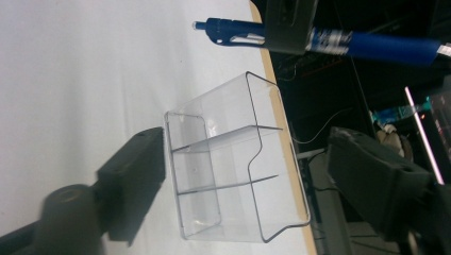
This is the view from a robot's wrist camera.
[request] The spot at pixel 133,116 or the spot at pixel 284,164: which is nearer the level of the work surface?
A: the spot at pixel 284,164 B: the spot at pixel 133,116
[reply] B
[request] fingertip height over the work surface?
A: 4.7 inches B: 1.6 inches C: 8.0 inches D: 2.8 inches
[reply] A
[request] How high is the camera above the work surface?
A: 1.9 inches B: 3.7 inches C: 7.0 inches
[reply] C
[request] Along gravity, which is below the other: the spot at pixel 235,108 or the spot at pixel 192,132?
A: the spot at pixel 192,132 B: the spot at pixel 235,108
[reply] A
